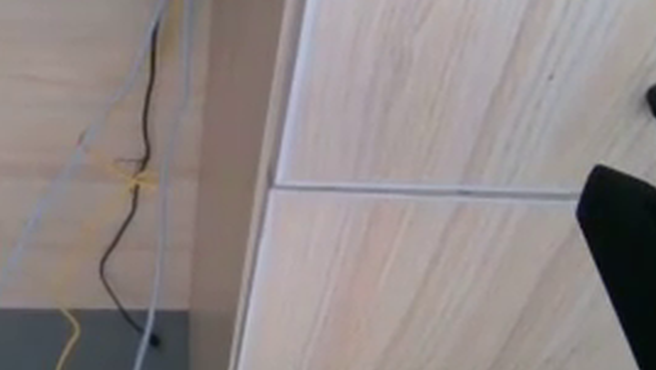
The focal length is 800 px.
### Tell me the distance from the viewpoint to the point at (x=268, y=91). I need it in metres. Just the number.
0.364

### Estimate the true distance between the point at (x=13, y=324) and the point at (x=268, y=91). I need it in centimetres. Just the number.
95.3

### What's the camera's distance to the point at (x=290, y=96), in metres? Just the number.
0.353

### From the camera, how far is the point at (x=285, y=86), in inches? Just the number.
13.8

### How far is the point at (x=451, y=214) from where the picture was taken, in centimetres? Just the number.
43.8

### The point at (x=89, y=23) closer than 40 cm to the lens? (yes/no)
no

